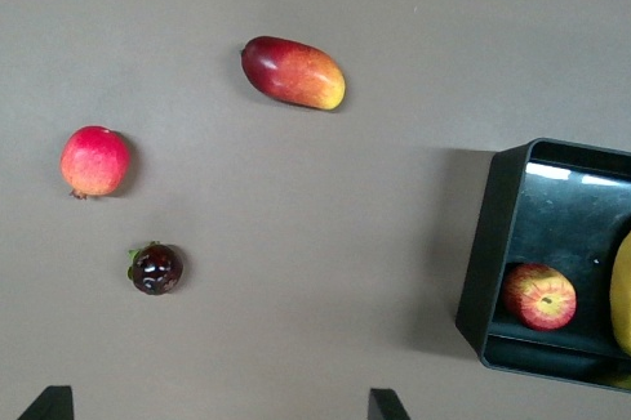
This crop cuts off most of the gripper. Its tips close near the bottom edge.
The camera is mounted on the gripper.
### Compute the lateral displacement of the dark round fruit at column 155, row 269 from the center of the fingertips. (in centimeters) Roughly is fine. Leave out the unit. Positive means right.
-10

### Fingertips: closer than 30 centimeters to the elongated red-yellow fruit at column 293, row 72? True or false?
false

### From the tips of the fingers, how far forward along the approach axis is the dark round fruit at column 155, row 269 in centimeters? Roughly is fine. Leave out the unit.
41

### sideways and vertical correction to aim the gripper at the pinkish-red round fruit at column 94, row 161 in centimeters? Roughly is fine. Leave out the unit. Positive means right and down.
(-16, -10)

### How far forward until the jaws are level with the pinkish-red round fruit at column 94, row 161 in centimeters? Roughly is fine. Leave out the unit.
39

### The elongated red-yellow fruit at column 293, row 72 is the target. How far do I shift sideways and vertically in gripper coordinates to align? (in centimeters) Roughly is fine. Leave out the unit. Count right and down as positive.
(5, -19)

